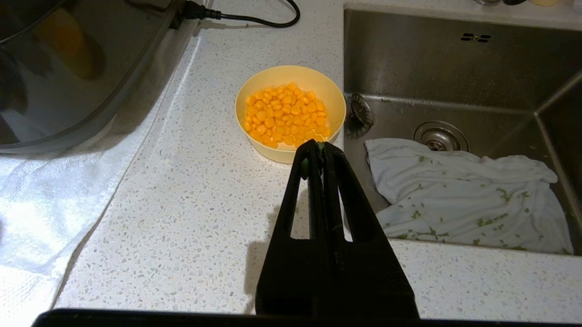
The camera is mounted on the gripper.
Point to a sink.
(x=455, y=59)
Give the pixel coordinates of a speckled white counter.
(x=195, y=218)
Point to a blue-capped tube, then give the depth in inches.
No blue-capped tube visible
Find a white cloth. Give the pixel, then the depth in inches.
(x=464, y=195), 21.3 inches
